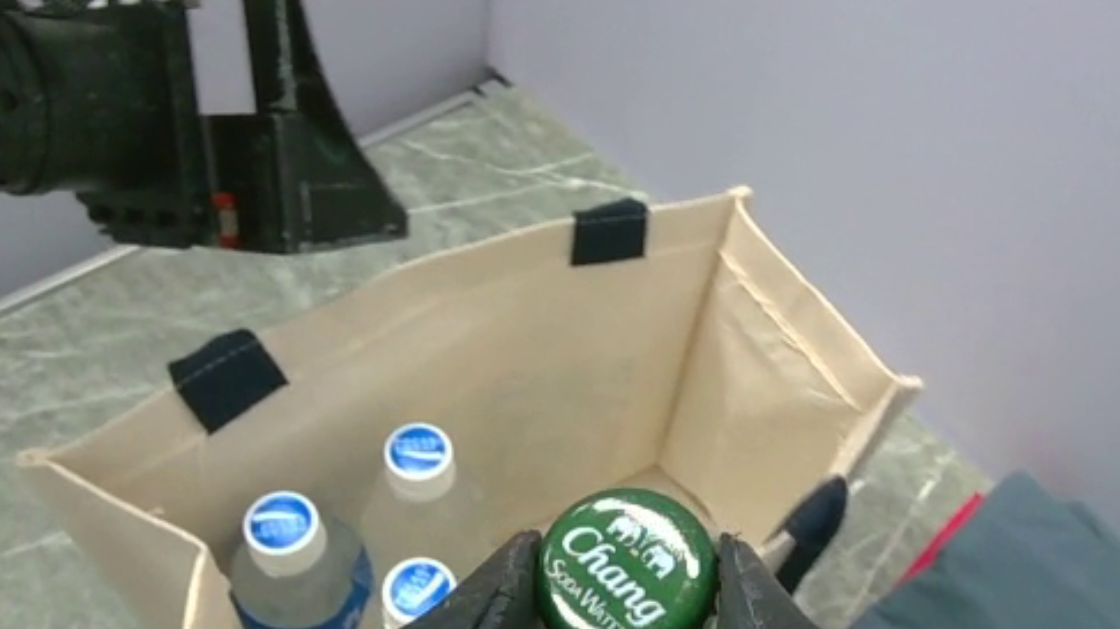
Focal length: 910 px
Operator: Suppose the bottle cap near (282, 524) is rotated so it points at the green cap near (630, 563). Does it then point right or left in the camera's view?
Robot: right
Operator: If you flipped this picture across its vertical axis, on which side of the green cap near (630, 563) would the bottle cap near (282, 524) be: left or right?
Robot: right
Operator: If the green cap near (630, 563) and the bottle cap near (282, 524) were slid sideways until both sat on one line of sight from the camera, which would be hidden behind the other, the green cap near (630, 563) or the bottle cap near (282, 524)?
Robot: the bottle cap
